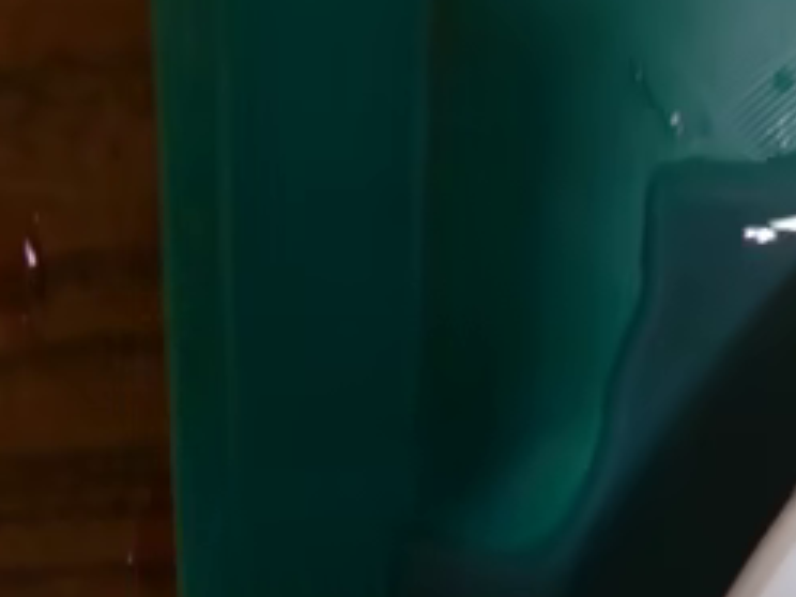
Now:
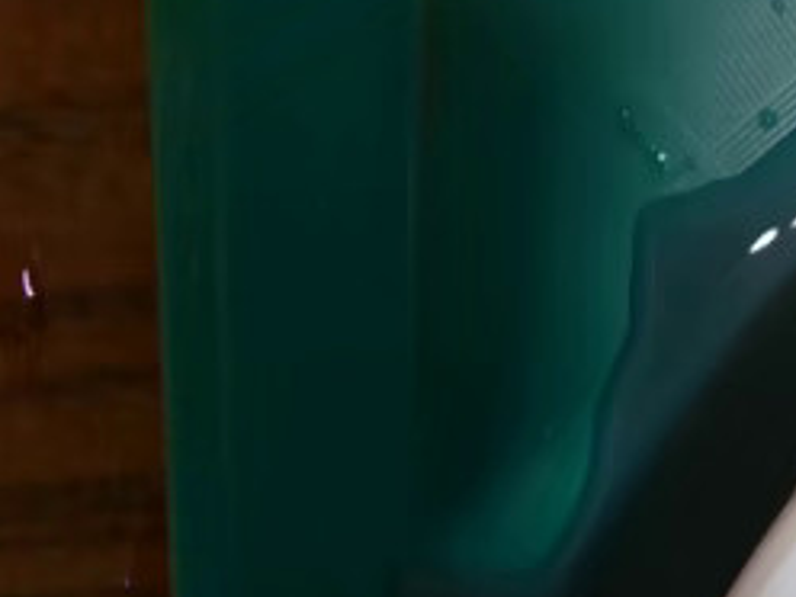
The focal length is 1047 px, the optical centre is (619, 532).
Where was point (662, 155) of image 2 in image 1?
[675, 118]
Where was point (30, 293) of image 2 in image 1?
[32, 261]
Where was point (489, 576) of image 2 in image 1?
[499, 551]
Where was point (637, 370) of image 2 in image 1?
[650, 341]
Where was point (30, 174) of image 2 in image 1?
[31, 137]
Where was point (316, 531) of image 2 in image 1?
[323, 504]
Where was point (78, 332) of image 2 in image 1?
[81, 299]
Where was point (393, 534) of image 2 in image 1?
[401, 508]
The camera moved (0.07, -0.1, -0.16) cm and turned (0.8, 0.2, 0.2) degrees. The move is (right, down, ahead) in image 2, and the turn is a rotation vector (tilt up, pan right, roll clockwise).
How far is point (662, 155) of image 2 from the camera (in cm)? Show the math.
In image 1: (675, 118)
Lens distortion: small
Corrected for the turn = (675, 118) rotated by (-0.8, -0.2, -0.2) degrees = (670, 135)
Parallax in y = 135 - 155 = -20 px
Pixels from centre = 135 - 532 = -397 px
Depth = (focal length * move down - pixels from centre * move ahead) / parallax = (1047 * (-0.1) - (-397) * (-0.16)) / (-20) = (-104.7 - 63.52) / (-20) = -168.22 / (-20) = 8.4 cm
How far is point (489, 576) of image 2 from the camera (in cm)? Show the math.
In image 1: (499, 551)
Lens distortion: small
Corrected for the turn = (499, 551) rotated by (-0.8, -0.2, -0.2) degrees = (495, 566)
Parallax in y = 566 - 576 = -10 px
Pixels from centre = 566 - 532 = 34 px
Depth = (focal length * move down - pixels from centre * move ahead) / parallax = (1047 * (-0.1) - 34 * (-0.16)) / (-10) = (-104.7 - (-5.44)) / (-10) = -99.26 / (-10) = 9.9 cm
